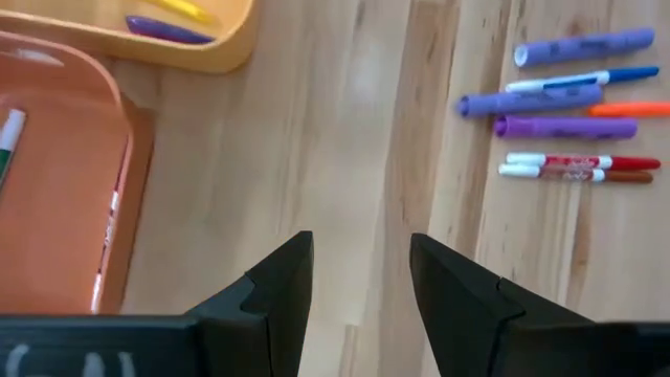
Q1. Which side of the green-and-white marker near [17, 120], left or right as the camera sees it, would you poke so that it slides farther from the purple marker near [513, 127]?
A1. right

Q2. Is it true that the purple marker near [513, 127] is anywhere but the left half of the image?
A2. yes

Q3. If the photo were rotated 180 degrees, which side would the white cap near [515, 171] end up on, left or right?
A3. left

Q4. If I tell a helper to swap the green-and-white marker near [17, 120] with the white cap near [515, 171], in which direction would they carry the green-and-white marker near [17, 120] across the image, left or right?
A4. right

